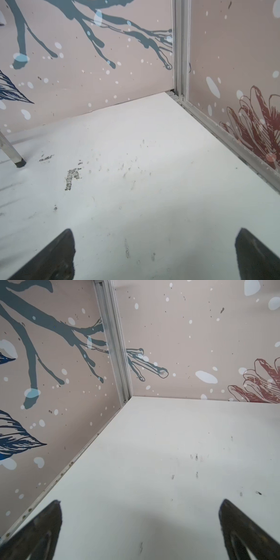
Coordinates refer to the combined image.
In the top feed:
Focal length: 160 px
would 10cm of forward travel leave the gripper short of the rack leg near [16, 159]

yes

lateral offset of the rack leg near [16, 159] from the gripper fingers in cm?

left 26.5

